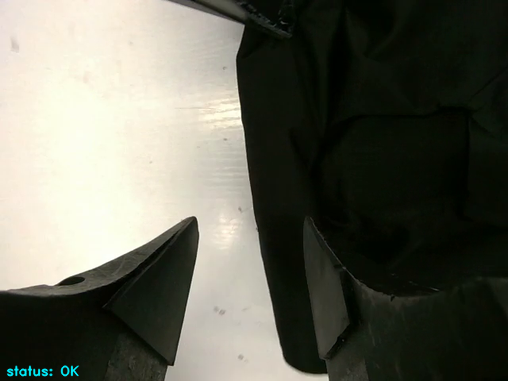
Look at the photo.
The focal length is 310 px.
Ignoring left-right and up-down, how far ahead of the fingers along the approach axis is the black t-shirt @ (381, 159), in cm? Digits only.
5.4
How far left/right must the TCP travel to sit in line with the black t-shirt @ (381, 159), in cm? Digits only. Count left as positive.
-7.8
